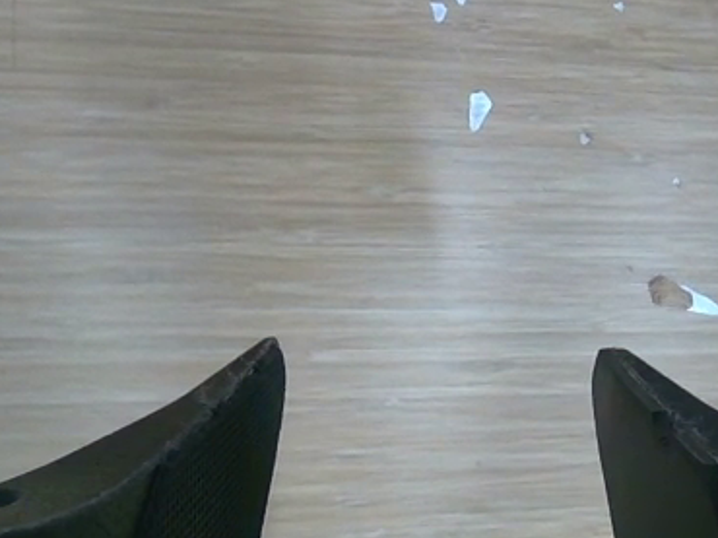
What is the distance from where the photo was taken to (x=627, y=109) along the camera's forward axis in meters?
0.31

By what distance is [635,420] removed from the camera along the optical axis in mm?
114

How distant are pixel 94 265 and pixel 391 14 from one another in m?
0.15

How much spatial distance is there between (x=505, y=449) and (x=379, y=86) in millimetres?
167

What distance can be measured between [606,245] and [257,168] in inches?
5.88

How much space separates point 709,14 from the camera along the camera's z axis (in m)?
0.30

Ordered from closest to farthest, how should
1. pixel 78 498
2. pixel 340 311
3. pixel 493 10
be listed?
1. pixel 78 498
2. pixel 493 10
3. pixel 340 311

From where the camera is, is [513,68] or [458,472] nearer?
[513,68]

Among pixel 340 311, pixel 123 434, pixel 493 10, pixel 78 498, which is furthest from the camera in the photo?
pixel 340 311

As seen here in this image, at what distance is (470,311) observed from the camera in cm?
32.3

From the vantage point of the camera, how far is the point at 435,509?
34.2 cm

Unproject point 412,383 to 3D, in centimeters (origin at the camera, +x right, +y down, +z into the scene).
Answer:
(2.4, 4.9, 32.9)

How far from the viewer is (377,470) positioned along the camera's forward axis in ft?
1.11

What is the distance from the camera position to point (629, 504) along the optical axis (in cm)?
11.8

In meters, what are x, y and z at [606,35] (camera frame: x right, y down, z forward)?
(0.101, -0.095, 0.301)

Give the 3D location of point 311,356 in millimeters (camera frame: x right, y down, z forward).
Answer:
(-19, 37, 326)

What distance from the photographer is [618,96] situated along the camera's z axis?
306 mm

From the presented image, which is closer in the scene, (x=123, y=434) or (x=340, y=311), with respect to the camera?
(x=123, y=434)

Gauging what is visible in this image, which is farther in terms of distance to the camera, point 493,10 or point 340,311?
point 340,311

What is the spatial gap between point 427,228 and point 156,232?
4.26 inches

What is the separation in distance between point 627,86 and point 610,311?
0.317ft

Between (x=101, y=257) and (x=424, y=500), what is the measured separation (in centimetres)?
17.1

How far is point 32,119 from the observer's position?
30.6cm
